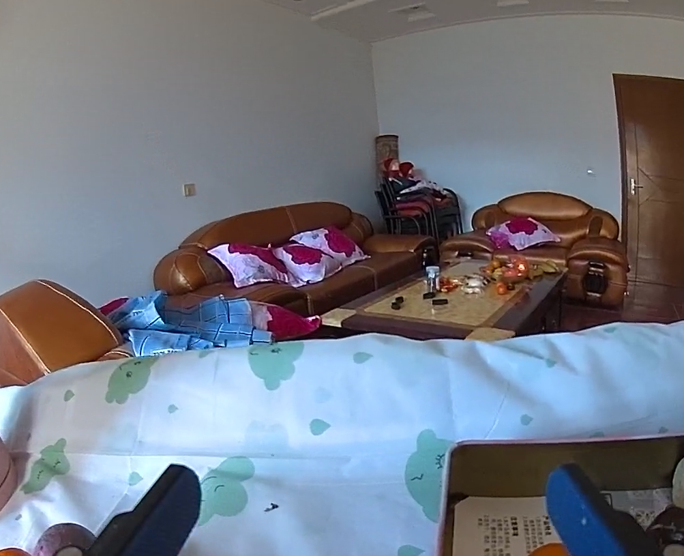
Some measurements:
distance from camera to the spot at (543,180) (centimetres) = 374.6
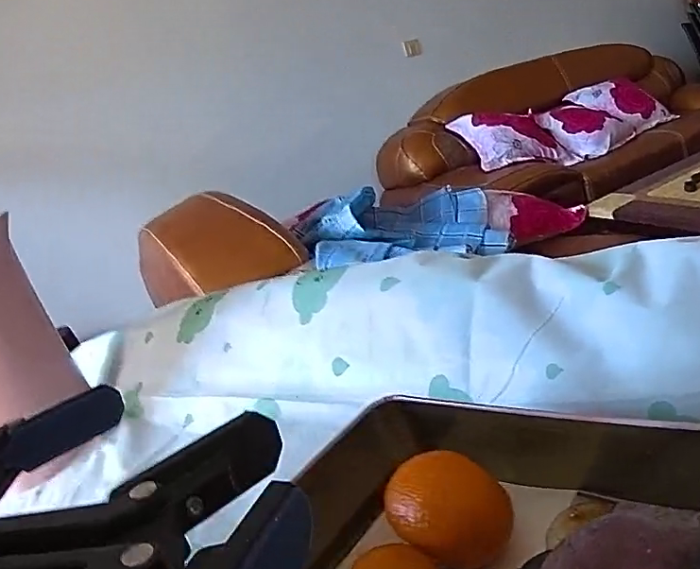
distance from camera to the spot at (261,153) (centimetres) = 266.2
